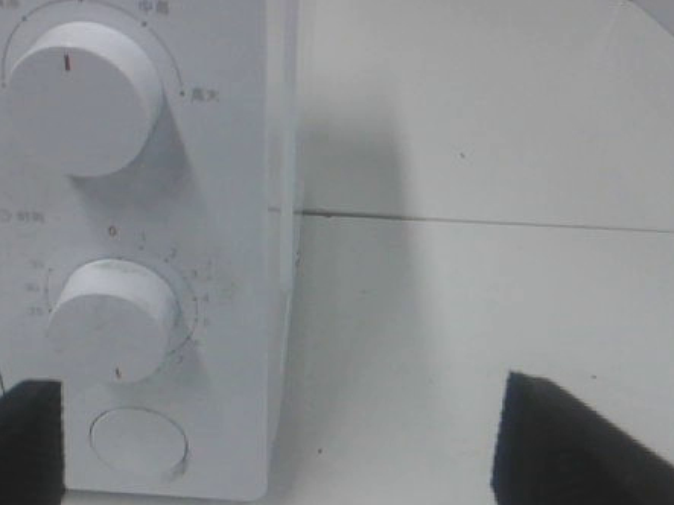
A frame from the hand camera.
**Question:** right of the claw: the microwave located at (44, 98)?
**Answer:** No.

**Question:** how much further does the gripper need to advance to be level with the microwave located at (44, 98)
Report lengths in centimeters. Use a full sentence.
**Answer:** Moving straight along its axis, the tool tip reaches the level of the microwave located at (44, 98) after 8.9 cm.

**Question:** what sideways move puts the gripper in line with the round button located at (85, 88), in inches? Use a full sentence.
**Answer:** Centering the tool tip on the round button located at (85, 88) calls for a sideways translation of 1.8 in to the left.

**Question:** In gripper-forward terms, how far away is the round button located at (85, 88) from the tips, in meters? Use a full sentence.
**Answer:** The approach-axis offset between the TCP and the round button located at (85, 88) is 0.088 m.

